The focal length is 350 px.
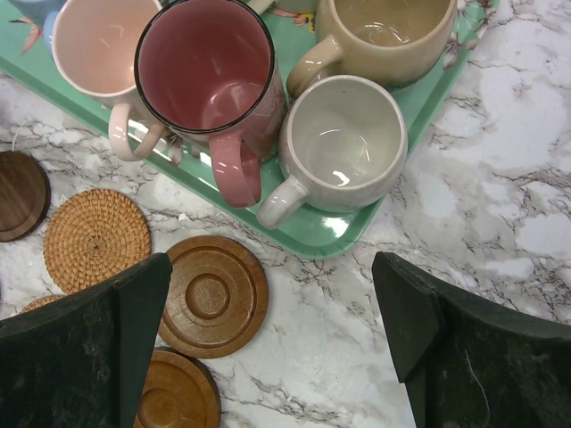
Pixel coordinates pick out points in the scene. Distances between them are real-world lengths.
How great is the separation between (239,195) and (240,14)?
0.364 ft

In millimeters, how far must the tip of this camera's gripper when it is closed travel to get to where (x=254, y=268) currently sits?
165

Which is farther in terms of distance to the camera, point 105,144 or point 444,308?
point 105,144

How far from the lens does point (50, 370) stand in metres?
0.072

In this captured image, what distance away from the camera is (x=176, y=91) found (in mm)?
251

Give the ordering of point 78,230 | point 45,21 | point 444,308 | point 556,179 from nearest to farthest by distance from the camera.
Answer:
1. point 444,308
2. point 45,21
3. point 556,179
4. point 78,230

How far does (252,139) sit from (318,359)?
0.199 meters

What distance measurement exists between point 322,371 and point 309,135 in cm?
20.4

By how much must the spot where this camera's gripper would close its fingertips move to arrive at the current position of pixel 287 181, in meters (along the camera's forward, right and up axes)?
(0.094, 0.007, 0.042)

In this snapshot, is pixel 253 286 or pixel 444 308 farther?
pixel 253 286

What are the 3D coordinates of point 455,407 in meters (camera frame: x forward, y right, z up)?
(0.081, 0.039, -0.045)

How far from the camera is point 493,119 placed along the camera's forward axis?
311 millimetres

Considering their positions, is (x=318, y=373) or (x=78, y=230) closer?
(x=318, y=373)

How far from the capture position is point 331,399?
30.6cm

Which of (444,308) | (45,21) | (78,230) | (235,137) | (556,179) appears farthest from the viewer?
(78,230)

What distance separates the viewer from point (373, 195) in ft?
0.787

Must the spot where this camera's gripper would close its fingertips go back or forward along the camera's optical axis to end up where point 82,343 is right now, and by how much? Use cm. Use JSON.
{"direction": "back", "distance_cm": 6.6}

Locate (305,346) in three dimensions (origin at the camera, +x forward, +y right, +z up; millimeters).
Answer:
(311, 16, -116)

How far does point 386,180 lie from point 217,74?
0.164 m

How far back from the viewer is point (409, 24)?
0.288m

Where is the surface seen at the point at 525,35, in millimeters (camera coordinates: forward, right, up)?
(314, 215, 163)

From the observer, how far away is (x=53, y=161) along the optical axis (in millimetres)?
345

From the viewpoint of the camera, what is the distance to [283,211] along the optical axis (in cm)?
24.2

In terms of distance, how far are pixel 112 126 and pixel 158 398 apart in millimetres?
238

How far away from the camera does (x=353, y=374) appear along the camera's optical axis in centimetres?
30.6

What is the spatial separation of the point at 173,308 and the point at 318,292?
13.2 cm

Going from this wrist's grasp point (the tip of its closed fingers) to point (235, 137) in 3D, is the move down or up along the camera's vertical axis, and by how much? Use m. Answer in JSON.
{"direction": "up", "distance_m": 0.066}
